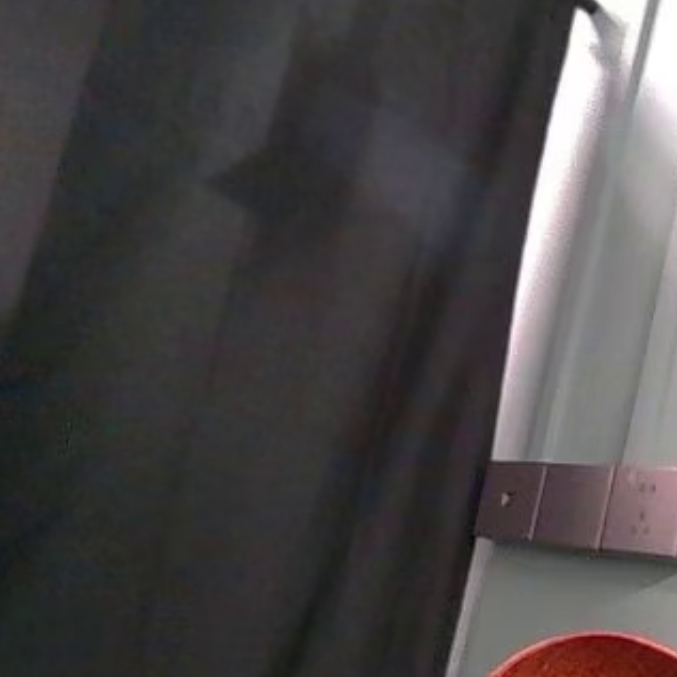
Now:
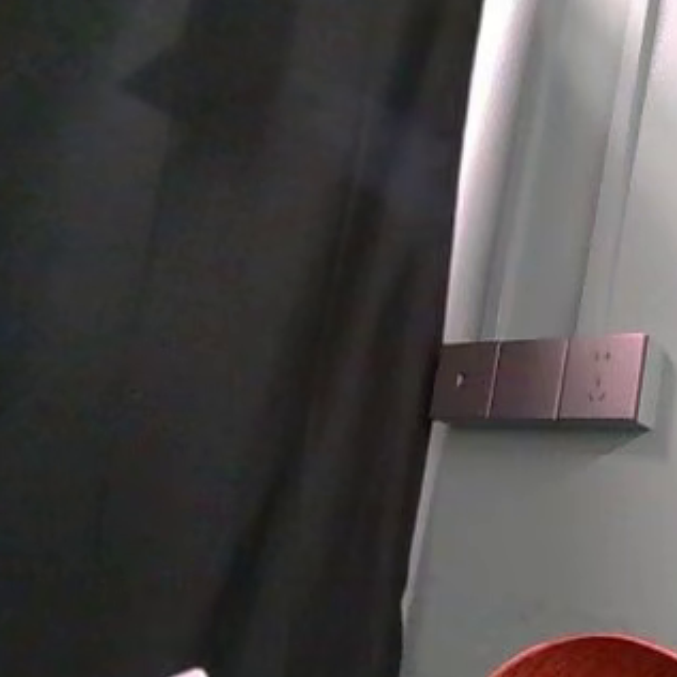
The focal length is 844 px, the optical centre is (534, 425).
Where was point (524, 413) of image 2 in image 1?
[566, 539]
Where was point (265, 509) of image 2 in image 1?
[305, 621]
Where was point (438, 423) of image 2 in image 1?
[482, 540]
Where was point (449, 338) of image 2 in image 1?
[497, 456]
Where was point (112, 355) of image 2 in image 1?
[167, 466]
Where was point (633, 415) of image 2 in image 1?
[676, 552]
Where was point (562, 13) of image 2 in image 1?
[625, 140]
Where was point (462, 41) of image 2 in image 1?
[526, 164]
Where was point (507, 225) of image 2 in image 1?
[561, 344]
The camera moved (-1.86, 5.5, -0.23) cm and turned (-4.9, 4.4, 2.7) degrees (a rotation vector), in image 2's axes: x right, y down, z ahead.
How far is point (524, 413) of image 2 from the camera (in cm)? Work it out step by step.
Match in image 1: (566, 539)
Lens distortion: small
With the camera's turn undone = (566, 539) rotated by (4.9, -4.4, -2.7) degrees = (505, 466)
Disparity in y = 466 - 413 = 53 px
Pixels from centre = 466 - 425 = 41 px
Depth = (focal length * move down - pixels from centre * move ahead) / disparity = (844 * 5.5 - 41 * (-0.23)) / 53 = (4642 - (-9.43)) / 53 = 4651.43 / 53 = 87.8 cm
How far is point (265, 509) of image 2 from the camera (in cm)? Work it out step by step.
Match in image 1: (305, 621)
Lens distortion: small
With the camera's turn undone = (305, 621) rotated by (4.9, -4.4, -2.7) degrees = (246, 562)
Disparity in y = 562 - 509 = 53 px
Pixels from centre = 562 - 425 = 137 px
Depth = (focal length * move down - pixels from centre * move ahead) / disparity = (844 * 5.5 - 137 * (-0.23)) / 53 = (4642 - (-31.51)) / 53 = 4673.51 / 53 = 88.2 cm
